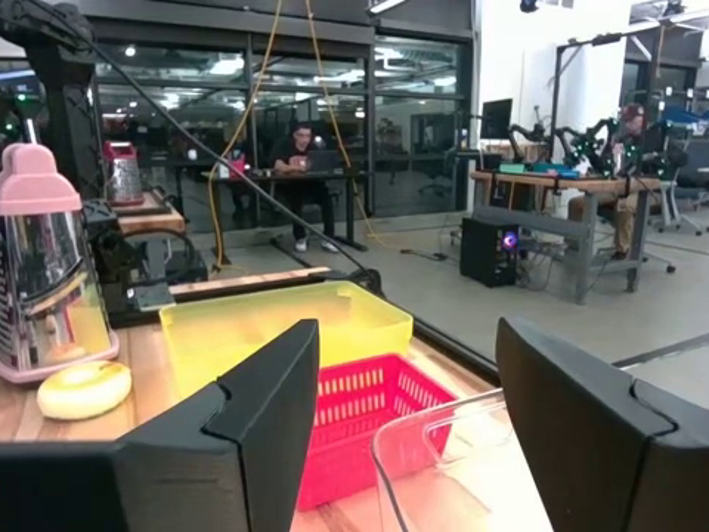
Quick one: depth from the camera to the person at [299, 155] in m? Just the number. 4.18
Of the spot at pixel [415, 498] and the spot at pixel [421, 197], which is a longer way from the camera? spot at pixel [421, 197]
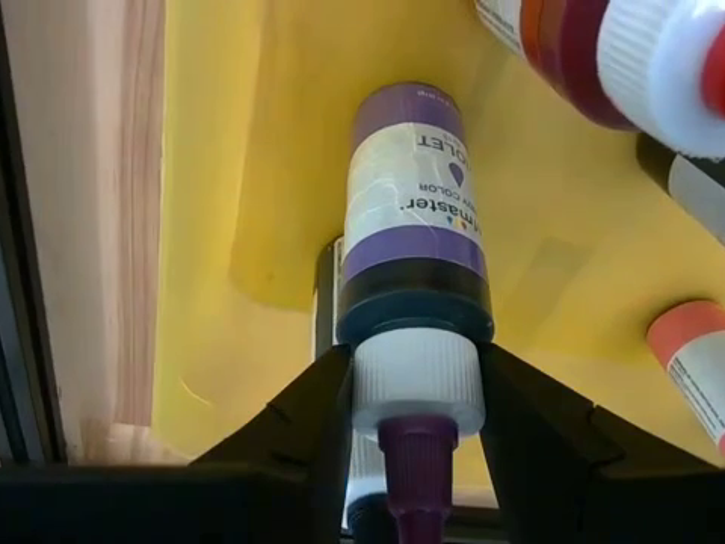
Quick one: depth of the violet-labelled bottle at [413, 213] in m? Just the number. 0.11
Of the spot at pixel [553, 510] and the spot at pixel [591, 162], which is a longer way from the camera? spot at pixel [591, 162]
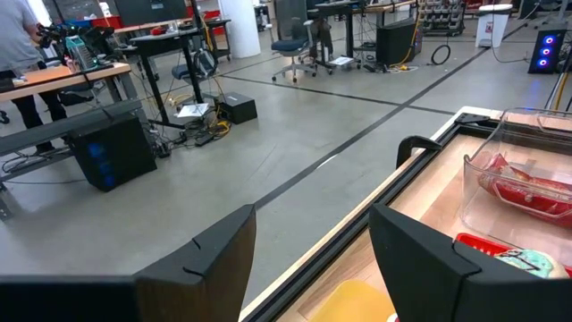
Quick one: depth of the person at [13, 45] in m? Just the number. 2.41
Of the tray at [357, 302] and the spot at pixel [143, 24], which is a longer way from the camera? spot at pixel [143, 24]
